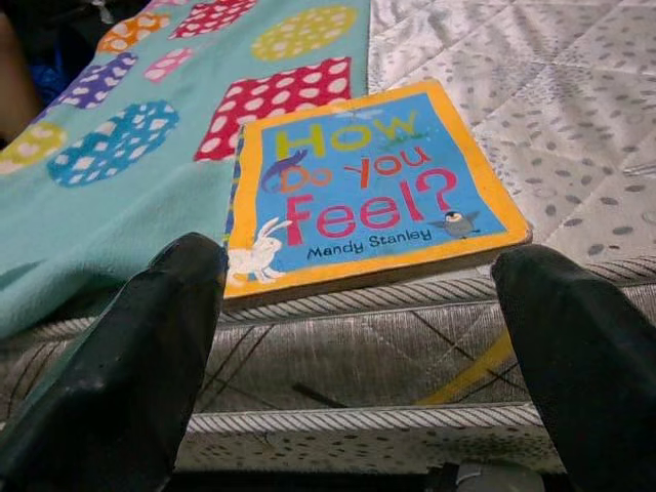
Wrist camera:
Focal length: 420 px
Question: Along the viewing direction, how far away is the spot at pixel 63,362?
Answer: 0.057 m

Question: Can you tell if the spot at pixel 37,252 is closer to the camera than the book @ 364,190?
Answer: nope

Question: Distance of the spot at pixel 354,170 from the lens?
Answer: 0.272 m

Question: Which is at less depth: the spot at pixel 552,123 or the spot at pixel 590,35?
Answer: the spot at pixel 552,123

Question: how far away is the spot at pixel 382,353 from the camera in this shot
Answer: 0.206 m

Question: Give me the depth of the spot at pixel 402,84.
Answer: 0.351 m

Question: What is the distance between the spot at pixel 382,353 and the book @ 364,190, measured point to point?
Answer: 0.101 m

